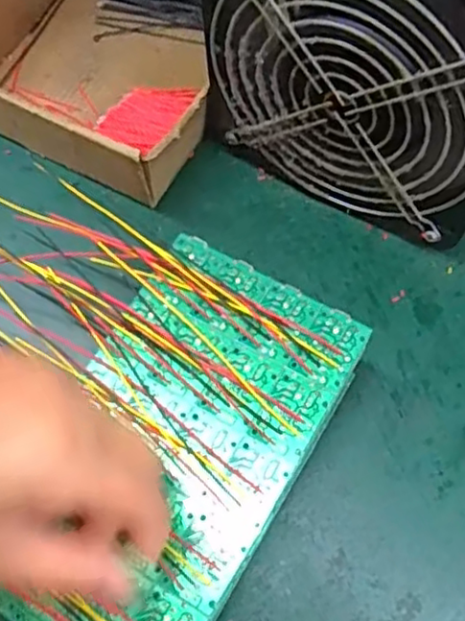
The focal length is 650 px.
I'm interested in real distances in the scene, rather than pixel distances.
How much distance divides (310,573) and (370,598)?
0.096 feet

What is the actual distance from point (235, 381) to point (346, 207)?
0.136 m

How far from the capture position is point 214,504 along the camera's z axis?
266 millimetres

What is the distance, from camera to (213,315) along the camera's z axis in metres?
0.301

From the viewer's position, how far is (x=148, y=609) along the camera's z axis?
9.83 inches

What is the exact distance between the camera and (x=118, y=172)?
13.87 inches

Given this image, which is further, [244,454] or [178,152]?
[178,152]

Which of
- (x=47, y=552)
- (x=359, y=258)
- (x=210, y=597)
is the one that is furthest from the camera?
(x=359, y=258)

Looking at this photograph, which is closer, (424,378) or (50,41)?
(424,378)

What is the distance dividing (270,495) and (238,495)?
0.045 ft

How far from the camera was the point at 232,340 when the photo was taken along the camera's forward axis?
0.972 feet

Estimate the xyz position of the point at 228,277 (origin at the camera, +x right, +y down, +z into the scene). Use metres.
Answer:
(-0.002, -0.015, 0.309)

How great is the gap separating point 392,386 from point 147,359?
0.126 metres

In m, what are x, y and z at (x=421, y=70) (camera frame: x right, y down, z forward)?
(0.075, -0.094, 0.263)

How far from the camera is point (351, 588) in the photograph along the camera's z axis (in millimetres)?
288

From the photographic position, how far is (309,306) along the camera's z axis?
0.301 m

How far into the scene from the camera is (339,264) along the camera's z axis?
0.357 meters

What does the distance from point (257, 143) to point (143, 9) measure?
14.7 centimetres

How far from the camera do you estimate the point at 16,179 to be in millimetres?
385

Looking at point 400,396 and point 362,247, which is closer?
point 400,396

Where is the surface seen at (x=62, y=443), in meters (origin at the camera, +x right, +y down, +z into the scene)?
(-0.051, 0.040, 0.191)

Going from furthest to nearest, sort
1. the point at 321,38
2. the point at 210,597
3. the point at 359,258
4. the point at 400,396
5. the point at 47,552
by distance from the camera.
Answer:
the point at 359,258 → the point at 400,396 → the point at 321,38 → the point at 210,597 → the point at 47,552

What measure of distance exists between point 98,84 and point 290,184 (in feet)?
0.448
